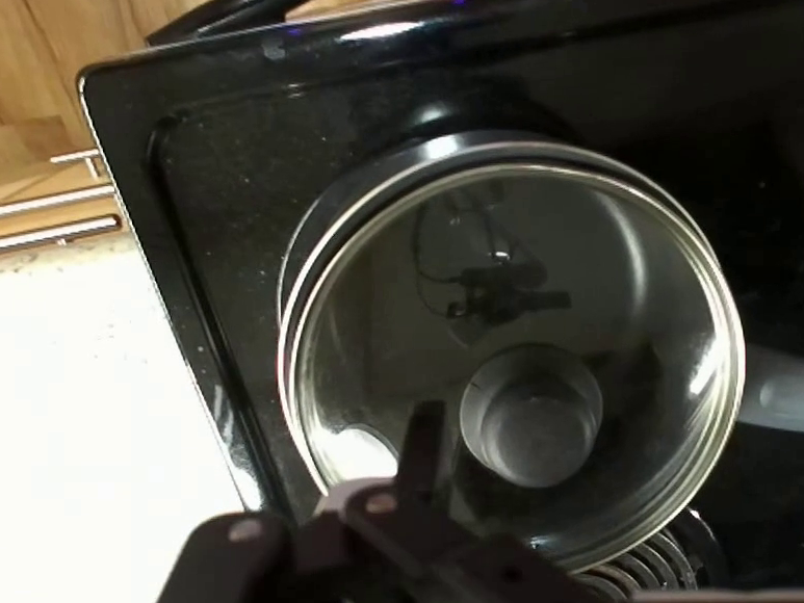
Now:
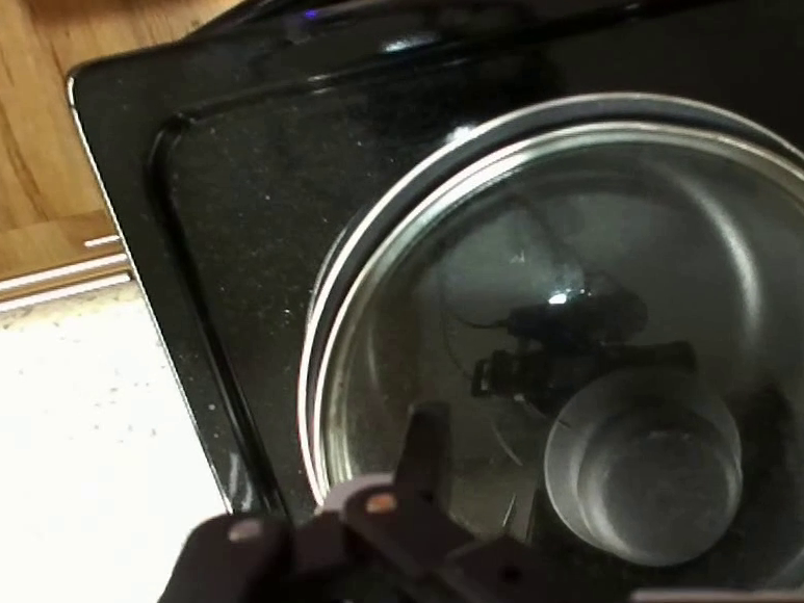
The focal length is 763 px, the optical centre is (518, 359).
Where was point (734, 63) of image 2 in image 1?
[635, 84]
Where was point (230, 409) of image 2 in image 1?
[213, 346]
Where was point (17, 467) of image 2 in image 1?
[28, 387]
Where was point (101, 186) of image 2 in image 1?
[108, 169]
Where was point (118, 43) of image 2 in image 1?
out of view
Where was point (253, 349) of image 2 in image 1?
[234, 303]
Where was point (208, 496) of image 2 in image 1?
[192, 415]
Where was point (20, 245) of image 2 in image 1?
out of view
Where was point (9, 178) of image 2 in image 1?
out of view
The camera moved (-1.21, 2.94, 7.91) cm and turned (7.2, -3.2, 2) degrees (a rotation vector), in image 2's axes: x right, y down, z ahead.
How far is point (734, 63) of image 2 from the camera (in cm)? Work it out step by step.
In image 1: (635, 84)
Lens distortion: small
Without the rotation = (635, 84) rotated by (-7.2, 3.2, -2) degrees = (666, 182)
Disparity in y = 182 - 63 = 119 px
Pixels from centre = 182 - 359 = -177 px
Depth = (focal length * move down - pixels from centre * move ahead) / disparity = (763 * 2.94 - (-177) * 7.91) / 119 = (2243.22 - (-1400.07)) / 119 = 3643.29 / 119 = 30.6 cm
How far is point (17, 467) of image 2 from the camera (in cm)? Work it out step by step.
In image 1: (28, 387)
Lens distortion: small
Without the rotation = (28, 387) rotated by (-7.2, 3.2, -2) degrees = (83, 498)
Disparity in x = 83 - 17 = 66 px
Pixels from centre = 83 - 518 = -435 px
Depth = (focal length * move right - pixels from centre * move ahead) / disparity = (763 * (-1.21) - (-435) * 7.91) / 66 = (-923.23 - (-3440.85)) / 66 = 2517.62 / 66 = 38.1 cm
